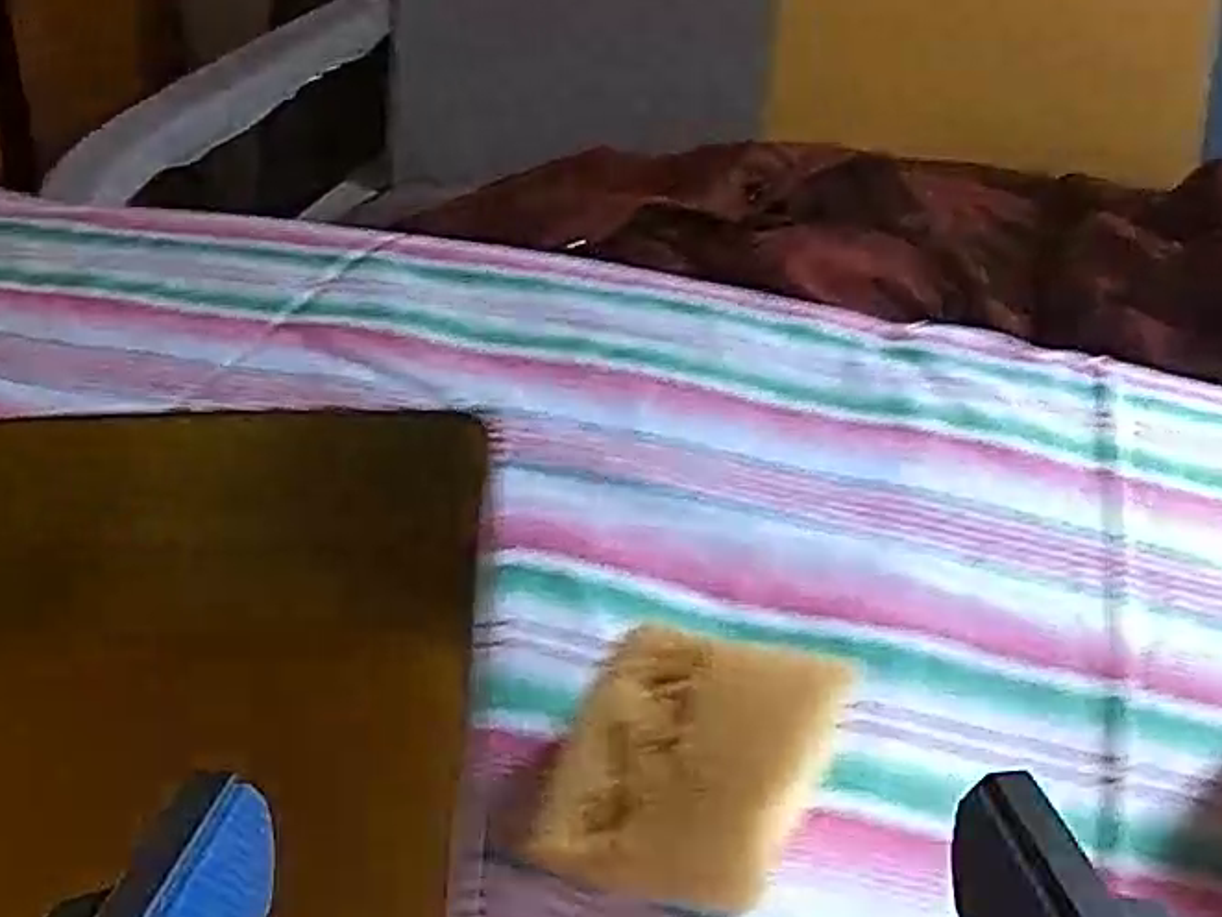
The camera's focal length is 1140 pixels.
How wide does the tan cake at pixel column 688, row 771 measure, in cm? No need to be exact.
~6 cm

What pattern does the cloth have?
Stripes

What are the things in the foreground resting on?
They are resting on a surface covered with a colourful cloth.

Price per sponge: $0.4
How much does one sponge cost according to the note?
$0.4 per sponge

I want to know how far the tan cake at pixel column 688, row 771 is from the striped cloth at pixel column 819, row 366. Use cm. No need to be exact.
~24 cm

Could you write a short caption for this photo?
A gripper reaches toward a yellowish, spongy-looking block beside a dark brown panel.

